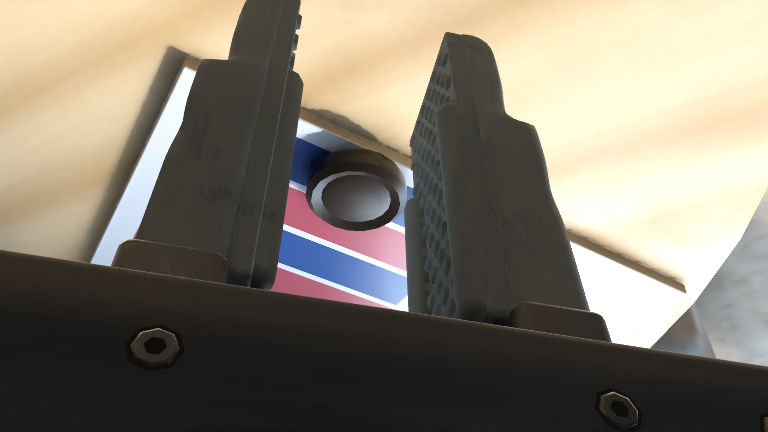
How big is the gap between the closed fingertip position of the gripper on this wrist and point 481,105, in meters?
0.037

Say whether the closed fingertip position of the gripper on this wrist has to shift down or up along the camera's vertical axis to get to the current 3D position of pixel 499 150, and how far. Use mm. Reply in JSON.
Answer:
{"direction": "down", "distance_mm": 20}

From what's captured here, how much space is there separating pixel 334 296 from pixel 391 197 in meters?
0.070

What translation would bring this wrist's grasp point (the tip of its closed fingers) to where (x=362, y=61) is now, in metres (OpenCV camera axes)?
(-0.001, -0.013, 0.048)

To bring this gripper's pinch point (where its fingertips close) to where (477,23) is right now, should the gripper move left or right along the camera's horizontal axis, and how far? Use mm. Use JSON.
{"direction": "right", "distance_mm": 30}

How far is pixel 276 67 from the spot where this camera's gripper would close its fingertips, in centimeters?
3.5

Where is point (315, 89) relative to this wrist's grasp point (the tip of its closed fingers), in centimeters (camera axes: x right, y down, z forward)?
(-1.5, -0.7, 5.6)

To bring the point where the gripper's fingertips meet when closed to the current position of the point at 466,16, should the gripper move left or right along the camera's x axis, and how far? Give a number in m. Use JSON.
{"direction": "right", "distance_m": 0.027}

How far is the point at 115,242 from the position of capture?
0.836 ft

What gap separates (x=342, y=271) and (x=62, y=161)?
0.338 ft

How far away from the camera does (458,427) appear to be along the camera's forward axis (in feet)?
0.204

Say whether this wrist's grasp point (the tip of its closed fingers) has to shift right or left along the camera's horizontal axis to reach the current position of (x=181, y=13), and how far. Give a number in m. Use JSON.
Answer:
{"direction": "left", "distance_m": 0.049}

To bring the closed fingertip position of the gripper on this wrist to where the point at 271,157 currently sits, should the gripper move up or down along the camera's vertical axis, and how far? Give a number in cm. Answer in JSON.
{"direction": "down", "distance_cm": 2.2}

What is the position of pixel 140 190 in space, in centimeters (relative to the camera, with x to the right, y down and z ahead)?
(-8.0, -0.8, 23.4)

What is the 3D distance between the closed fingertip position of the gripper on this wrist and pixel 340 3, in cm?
4.3

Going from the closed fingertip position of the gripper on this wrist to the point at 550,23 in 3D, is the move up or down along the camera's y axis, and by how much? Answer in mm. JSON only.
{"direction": "up", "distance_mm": 21}

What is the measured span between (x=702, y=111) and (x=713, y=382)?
0.156 metres

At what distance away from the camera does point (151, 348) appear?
0.060 meters

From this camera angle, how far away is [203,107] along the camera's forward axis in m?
0.104

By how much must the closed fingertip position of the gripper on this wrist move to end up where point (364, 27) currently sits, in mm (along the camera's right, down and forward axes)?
(0, -20, 40)
